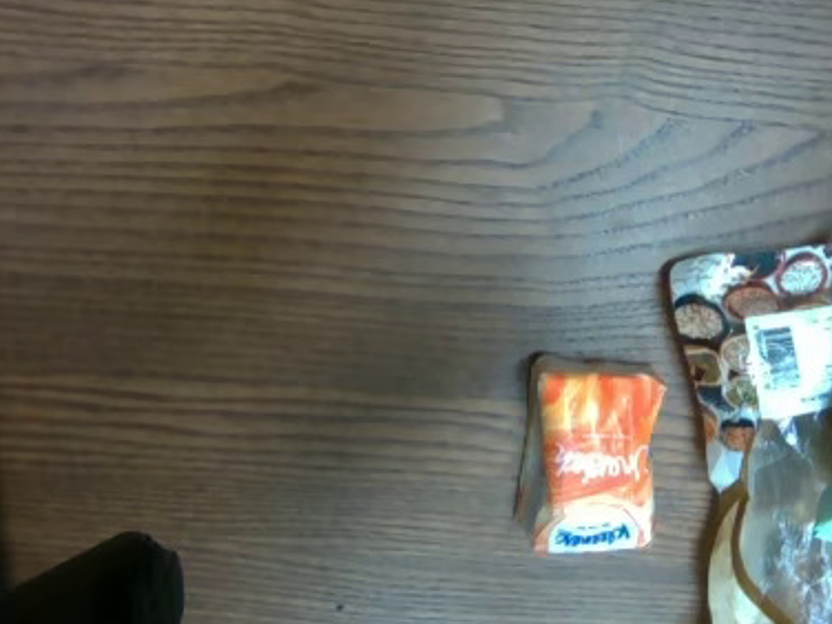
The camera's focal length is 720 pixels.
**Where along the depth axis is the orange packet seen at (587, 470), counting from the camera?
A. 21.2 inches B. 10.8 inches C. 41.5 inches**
B

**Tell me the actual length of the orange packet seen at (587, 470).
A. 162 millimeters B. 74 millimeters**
B

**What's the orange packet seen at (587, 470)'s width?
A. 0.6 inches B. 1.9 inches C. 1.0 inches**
B

